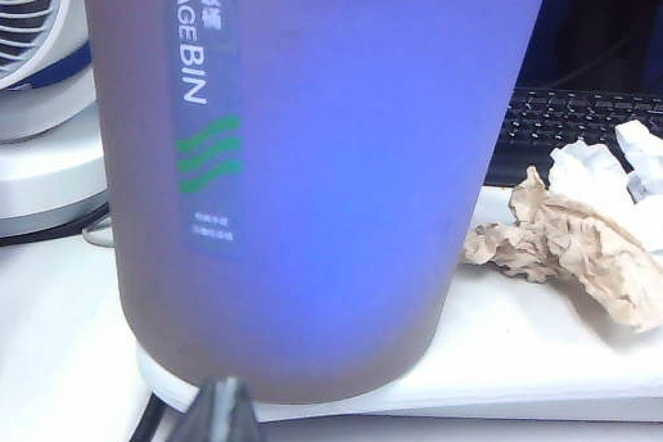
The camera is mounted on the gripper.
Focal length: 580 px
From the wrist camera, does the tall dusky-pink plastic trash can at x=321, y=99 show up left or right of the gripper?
Right
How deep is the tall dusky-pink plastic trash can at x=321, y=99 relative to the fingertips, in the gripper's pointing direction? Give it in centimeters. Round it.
About 10 centimeters
